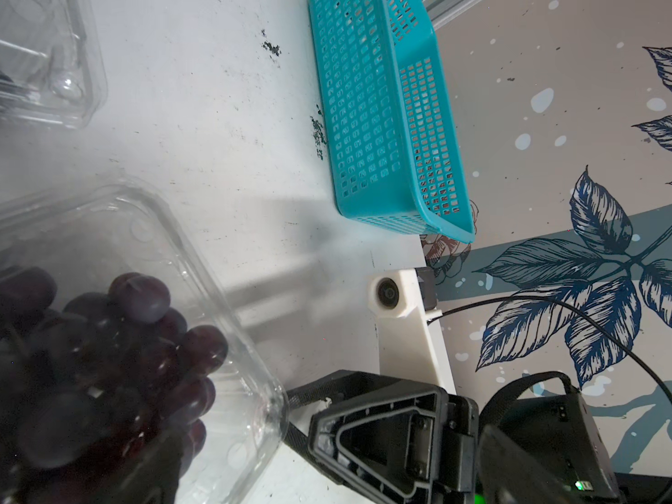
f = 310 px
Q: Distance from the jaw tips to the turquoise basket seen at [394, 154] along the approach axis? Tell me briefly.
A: It's 244 millimeters.
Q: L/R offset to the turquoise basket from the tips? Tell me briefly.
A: Roughly 64 millimeters to the right.
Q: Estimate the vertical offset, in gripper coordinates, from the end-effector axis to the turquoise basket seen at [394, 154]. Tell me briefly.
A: Go 46 millimeters up.
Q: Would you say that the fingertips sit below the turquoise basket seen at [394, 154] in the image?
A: Yes.
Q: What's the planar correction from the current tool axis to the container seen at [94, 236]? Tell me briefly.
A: Move 120 millimeters to the left and 30 millimeters up.
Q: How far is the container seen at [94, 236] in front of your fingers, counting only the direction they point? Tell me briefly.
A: About 85 millimeters, forward only.
